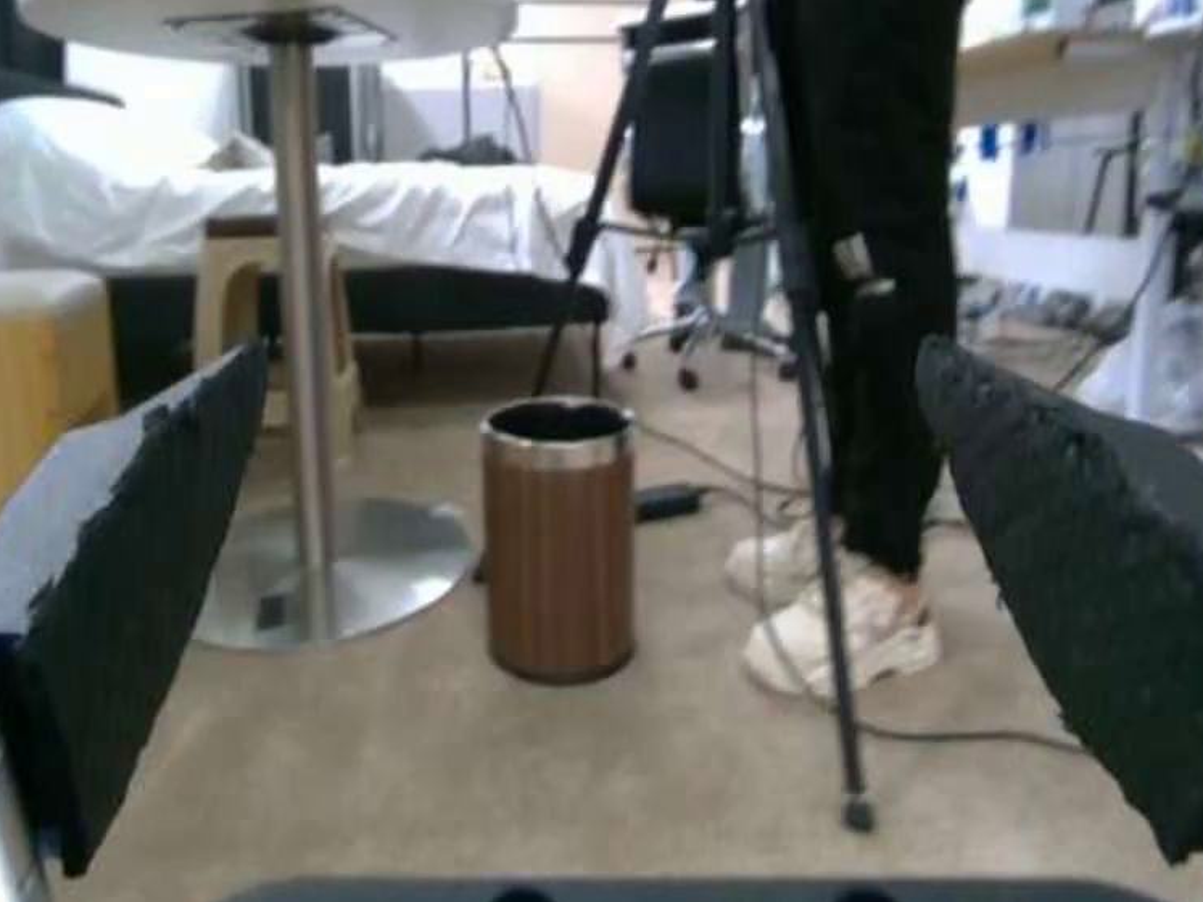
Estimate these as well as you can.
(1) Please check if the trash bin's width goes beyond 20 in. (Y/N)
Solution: N
